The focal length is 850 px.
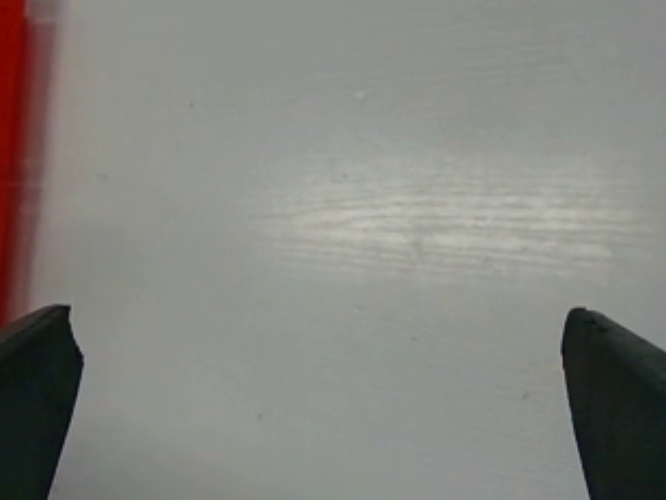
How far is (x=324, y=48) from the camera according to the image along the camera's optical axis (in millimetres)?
443

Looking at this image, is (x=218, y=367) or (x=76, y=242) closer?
(x=218, y=367)

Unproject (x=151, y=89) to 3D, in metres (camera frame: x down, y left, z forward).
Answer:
(-0.095, 0.107, 0.500)

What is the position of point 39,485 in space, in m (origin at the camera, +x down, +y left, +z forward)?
(0.037, 0.046, 0.134)

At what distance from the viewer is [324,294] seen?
0.44 metres

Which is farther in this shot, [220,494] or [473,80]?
[220,494]

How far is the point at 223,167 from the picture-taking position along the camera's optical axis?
472 millimetres

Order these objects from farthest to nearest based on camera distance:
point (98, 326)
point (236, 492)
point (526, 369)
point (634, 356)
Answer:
point (98, 326) → point (236, 492) → point (526, 369) → point (634, 356)

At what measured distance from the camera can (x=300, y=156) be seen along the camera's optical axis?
1.470 ft

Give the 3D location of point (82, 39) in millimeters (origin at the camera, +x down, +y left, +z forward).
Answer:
(-132, 157, 529)

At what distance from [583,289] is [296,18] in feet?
0.69

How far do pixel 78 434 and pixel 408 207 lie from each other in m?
0.25

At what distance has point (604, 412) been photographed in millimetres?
125

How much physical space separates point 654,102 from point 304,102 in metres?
0.18

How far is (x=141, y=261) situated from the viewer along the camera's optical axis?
1.636 feet

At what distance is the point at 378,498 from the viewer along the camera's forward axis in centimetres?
42.0

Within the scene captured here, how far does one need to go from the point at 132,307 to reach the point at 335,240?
0.14 metres

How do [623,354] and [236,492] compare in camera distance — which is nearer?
[623,354]

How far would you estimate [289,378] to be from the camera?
44.6 cm

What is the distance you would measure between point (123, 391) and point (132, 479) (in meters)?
0.05

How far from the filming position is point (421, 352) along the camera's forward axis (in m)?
0.41

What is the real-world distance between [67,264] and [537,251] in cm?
29.5

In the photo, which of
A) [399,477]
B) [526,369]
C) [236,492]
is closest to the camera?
[526,369]
